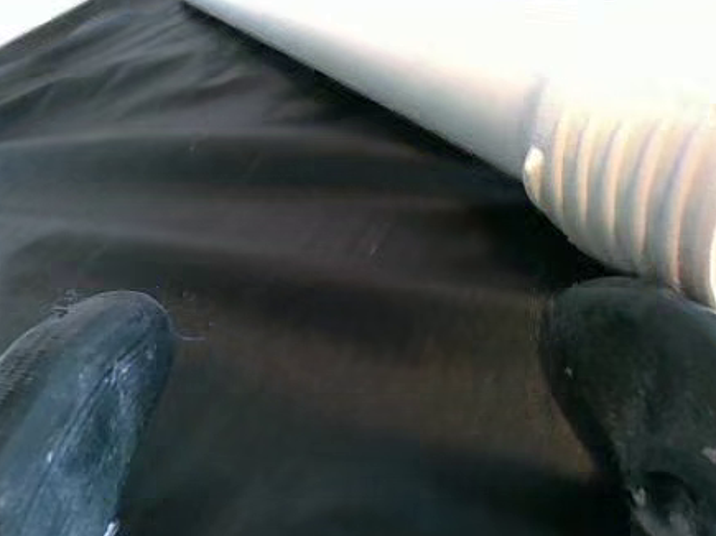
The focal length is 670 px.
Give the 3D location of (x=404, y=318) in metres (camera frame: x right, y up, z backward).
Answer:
(0.008, -0.009, -0.121)

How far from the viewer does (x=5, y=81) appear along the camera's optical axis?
0.407 meters

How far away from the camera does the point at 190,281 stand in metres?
0.158

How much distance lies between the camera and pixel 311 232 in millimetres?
154

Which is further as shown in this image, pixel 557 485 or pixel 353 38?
pixel 353 38

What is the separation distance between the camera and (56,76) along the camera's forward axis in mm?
382

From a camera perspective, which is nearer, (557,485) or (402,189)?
(557,485)

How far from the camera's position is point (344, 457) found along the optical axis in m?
0.107

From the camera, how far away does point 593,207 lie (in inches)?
3.74

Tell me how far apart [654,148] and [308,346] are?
0.069 m

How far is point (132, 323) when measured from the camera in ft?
0.280

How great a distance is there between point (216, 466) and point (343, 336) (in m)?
0.032

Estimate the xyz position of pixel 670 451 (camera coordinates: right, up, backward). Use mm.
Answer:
(34, -20, -74)

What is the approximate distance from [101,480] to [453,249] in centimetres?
7.9

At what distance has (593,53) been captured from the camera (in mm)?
95

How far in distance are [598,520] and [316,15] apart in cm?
14.2

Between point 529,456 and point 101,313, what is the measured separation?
0.202ft

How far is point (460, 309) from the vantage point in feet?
0.383

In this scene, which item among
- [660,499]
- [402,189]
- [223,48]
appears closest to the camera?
[660,499]

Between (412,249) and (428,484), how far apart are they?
0.166ft

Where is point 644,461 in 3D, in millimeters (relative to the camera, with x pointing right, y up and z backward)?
(33, -22, -79)

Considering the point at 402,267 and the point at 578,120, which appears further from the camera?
the point at 402,267

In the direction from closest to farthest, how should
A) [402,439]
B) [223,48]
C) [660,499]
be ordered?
[660,499]
[402,439]
[223,48]
